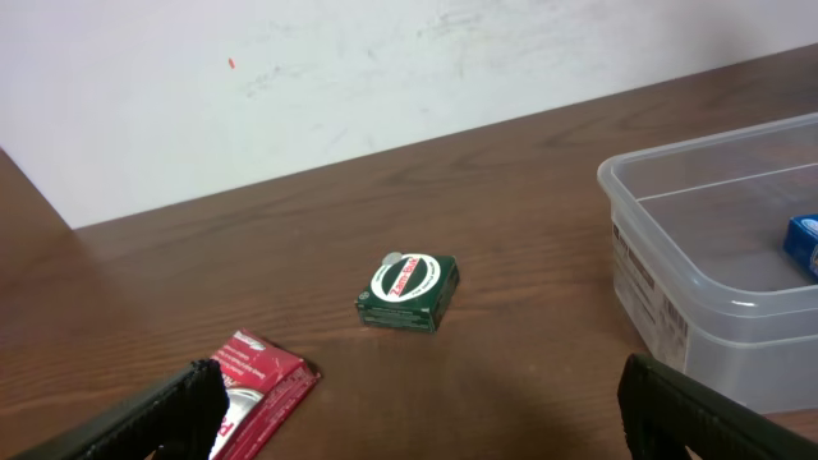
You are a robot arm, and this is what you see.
Operator: So is the red packet left of the fingers, or right of them?
Robot: left
Operator: In which lateral direction, left or right, does the container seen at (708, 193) sit relative to the gripper?
Robot: right
Operator: Determine if the blue carton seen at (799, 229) is positioned left of the end effector. (yes/no)
Robot: No
